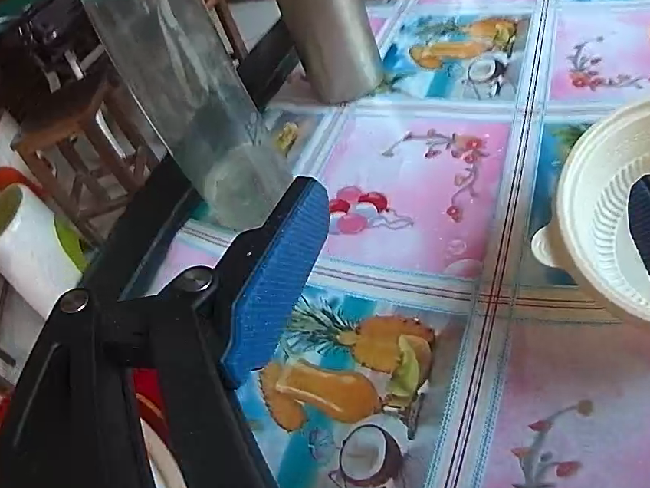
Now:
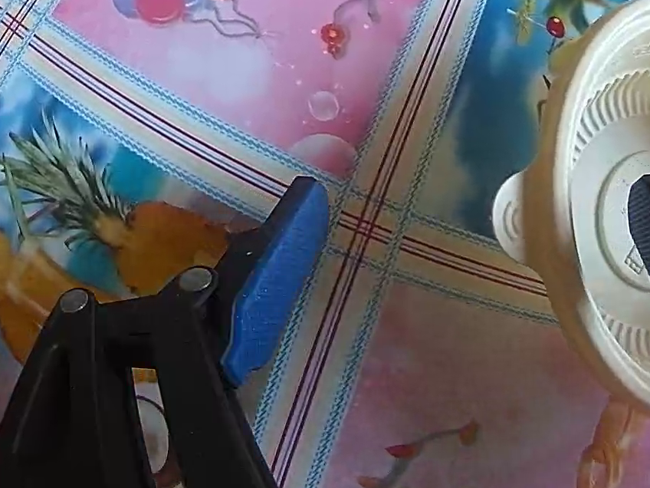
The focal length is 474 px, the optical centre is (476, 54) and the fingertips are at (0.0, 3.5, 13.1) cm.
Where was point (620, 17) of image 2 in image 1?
[593, 129]
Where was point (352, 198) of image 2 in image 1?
[484, 285]
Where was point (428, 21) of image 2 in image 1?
[506, 186]
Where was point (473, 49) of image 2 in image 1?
[536, 190]
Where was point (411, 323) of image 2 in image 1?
[531, 343]
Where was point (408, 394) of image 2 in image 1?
[537, 387]
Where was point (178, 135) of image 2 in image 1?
[379, 282]
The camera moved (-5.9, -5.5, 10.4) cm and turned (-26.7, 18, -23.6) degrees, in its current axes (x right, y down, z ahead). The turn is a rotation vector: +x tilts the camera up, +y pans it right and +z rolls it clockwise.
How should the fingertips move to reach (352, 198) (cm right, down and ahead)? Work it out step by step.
Match in image 1: (484, 285)
Lens distortion: too large to triangulate
Estimated depth ≈ 13.5 cm
Right of the camera ≈ -3.7 cm
Down from the camera ≈ 4.4 cm
From the fingertips = (right, down, depth) − fingertips = (-3.7, 4.4, 13.5) − (0.0, 3.5, 13.1) = (-3.7, 0.9, 0.4) cm
Would the fingertips close on that exact spot? maybe
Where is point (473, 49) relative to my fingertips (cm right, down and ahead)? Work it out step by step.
Match in image 1: (536, 190)
Lens distortion: small
With the camera's turn undone = (536, 190) rotated by (26.7, -18, 23.6) degrees = (374, -49)
Parallax in x = 374 − 473 = -99 px
Pixels from centre = 374 − 476 = -102 px
Depth = (focal length × move right − pixels from centre × move ahead) / parallax = (474 × (-5.9) − (-102) × 10.4) / (-99) = (-2796.6 − (-1060.8)) / (-99) = -1735.8 / (-99) = 17.5 cm
Right of the camera = (x − centre x) × depth / focal length = (473 − 476) × 17.5 / 474 = -0.1 cm
Down from the camera = (y − centre y) × depth / focal length = (49 − 54) × 17.5 / 474 = -0.2 cm
From the fingertips = (right, down, depth) − fingertips = (-0.1, -0.2, 17.5) − (0.0, 3.5, 13.1) = (-0.1, -3.7, 4.4) cm
Would the fingertips close on that exact spot? no
